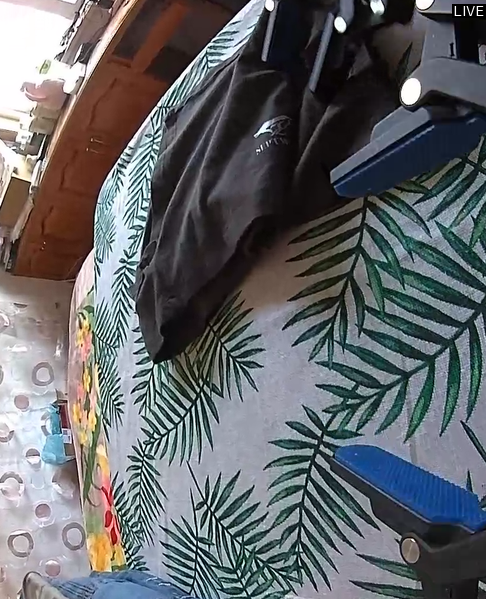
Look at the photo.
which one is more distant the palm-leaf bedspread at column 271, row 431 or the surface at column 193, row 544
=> surface at column 193, row 544
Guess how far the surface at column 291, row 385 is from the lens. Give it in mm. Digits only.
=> 195
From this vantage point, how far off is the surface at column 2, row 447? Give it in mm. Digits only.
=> 1484
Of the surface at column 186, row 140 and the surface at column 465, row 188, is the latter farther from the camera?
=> No.
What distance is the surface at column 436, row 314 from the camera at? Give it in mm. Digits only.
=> 141
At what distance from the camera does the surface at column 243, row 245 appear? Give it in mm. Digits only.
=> 217
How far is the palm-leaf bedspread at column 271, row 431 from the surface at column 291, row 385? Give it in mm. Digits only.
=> 31
